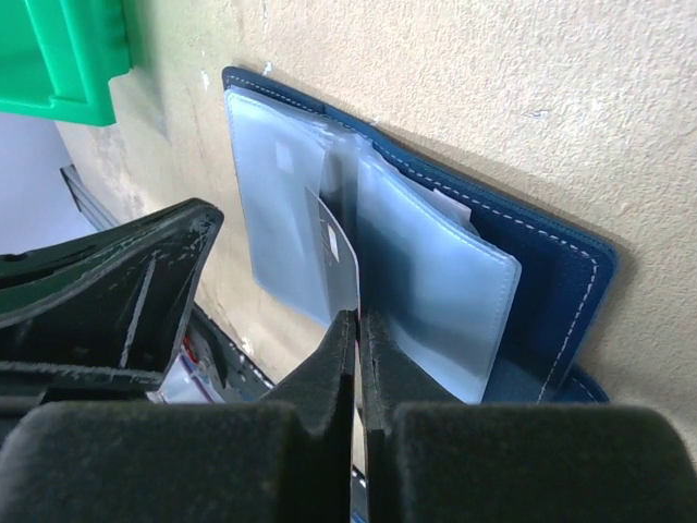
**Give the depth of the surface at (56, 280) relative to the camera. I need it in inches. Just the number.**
7.2

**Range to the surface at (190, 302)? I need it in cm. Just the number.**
22.2

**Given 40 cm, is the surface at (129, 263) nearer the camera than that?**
Yep

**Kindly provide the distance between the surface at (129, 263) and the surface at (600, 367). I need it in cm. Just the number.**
17.7

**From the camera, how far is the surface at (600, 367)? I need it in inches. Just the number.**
4.7

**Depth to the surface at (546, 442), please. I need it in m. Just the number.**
0.032

